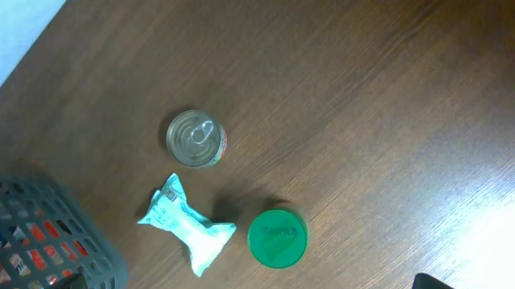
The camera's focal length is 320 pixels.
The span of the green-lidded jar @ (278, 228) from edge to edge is 6.5 cm.
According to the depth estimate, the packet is 41.5 cm from the camera.
